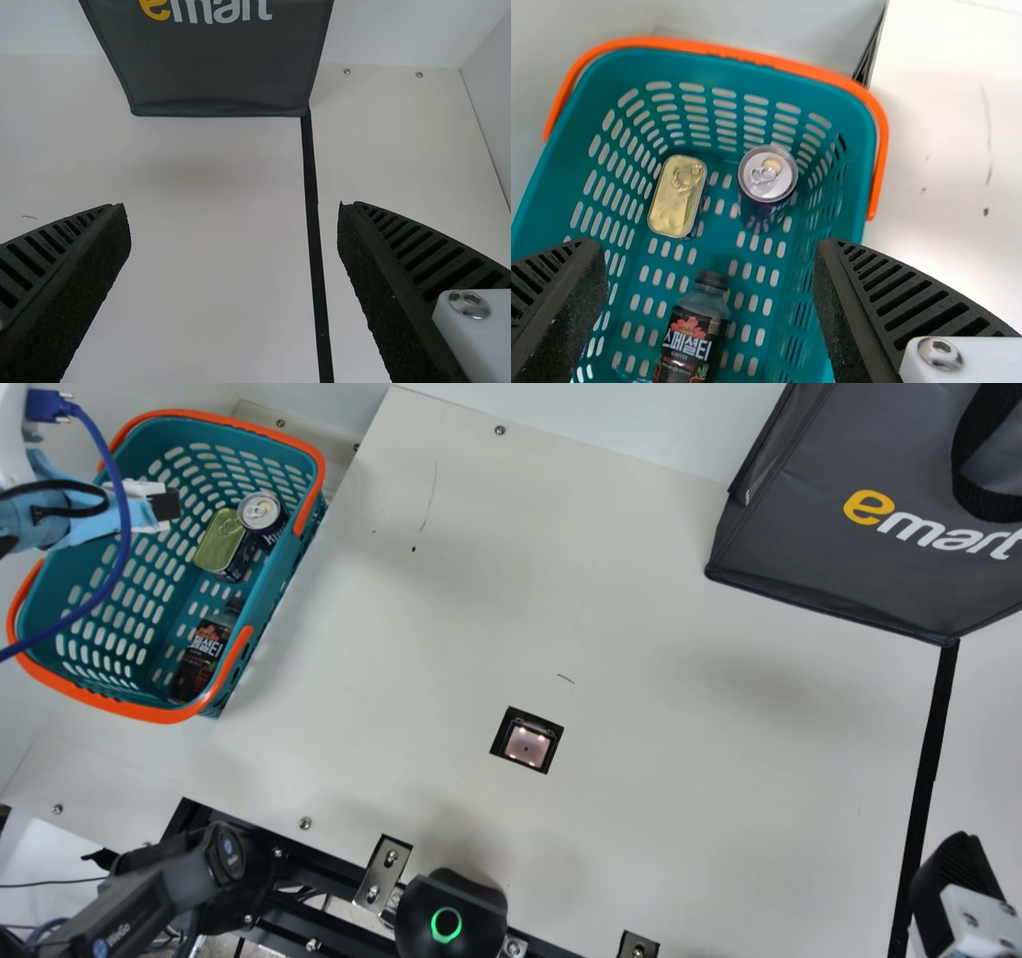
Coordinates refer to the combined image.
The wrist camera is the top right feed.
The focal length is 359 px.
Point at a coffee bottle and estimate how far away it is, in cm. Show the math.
Position in the image: (688, 356)
Endpoints: (662, 341), (719, 356)
Size in the image = sqrt((719 - 662)^2 + (356 - 341)^2) = 59 px
True size ≈ 6.3 cm
Depth = focal length * true size / size in the image = 359 * 6.3 / 59 = 38.3 cm
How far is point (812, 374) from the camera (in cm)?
25.8
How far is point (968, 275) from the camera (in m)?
0.314
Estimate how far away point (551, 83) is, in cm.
39.3
